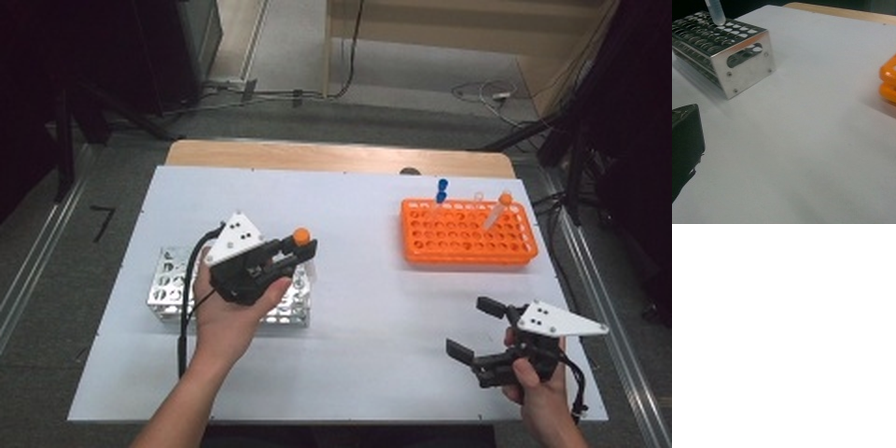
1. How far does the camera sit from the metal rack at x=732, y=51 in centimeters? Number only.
29
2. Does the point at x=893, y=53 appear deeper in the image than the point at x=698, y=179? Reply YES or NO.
YES
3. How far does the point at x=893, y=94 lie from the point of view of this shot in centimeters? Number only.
24
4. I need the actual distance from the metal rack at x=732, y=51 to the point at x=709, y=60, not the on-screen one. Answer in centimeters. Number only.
3
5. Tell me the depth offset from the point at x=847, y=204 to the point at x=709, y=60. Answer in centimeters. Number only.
10
